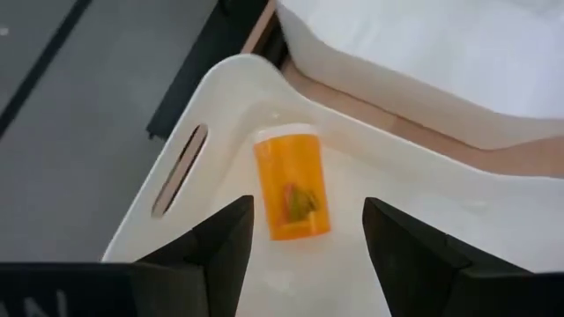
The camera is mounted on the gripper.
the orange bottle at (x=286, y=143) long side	0.065 metres.
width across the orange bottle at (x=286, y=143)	0.037 metres.
